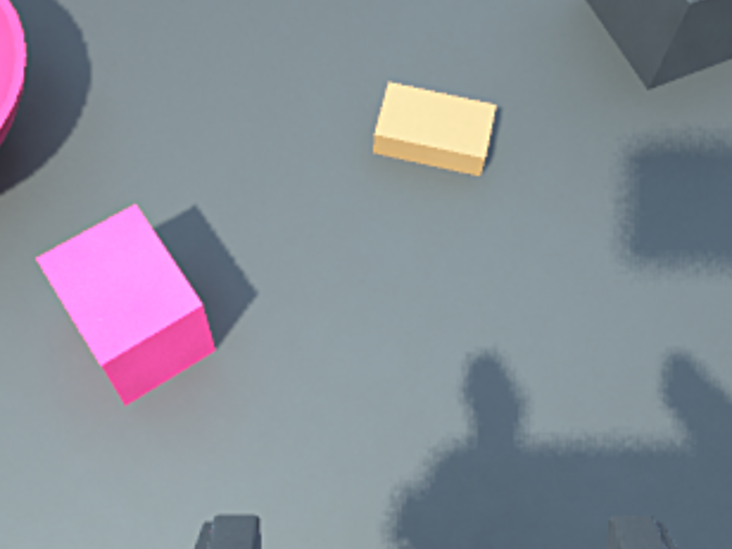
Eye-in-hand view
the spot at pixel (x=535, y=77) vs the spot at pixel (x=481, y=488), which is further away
the spot at pixel (x=535, y=77)
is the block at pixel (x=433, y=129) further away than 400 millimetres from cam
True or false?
false
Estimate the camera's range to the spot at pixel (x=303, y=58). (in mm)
351 millimetres
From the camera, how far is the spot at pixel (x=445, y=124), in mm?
328 millimetres
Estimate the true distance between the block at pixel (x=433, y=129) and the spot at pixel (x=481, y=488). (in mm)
116 millimetres
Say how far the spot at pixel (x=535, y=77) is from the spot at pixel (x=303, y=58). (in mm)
84 millimetres
